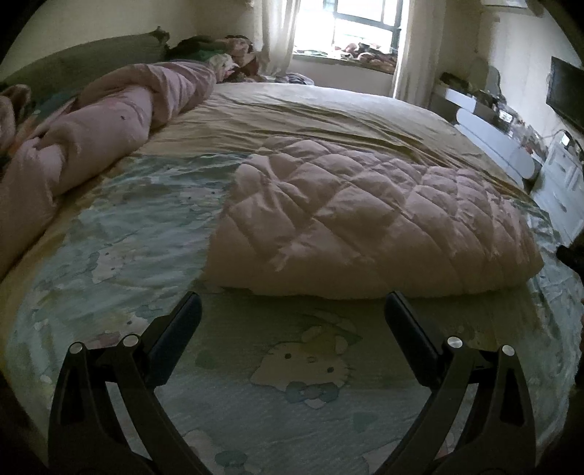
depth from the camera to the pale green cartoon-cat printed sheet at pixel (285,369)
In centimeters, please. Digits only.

19.4

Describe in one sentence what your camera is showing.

A bedroom with a wide bed covered by a patterned sheet, a pale pink quilted padded item lying on it, bunched bedding to the left, a window at the back, and my two black grippers in the foreground.

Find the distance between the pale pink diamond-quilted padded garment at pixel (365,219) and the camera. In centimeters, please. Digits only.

23.2

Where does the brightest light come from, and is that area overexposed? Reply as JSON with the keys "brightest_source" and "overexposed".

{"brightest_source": "window at the back", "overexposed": true}

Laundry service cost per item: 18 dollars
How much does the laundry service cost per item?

18 dollars

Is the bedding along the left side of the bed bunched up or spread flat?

It is bunched up in a thick, rumpled roll.

